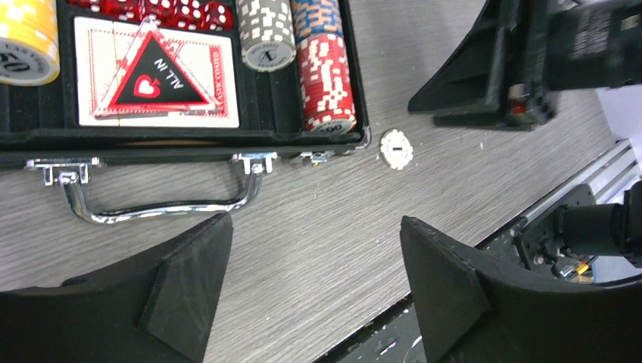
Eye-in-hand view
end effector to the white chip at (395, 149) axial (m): 0.15
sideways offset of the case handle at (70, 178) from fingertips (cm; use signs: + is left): 13
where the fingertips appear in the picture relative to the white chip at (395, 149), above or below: below
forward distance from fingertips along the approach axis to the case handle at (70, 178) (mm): 30
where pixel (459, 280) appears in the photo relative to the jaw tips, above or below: below
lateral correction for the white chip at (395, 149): right
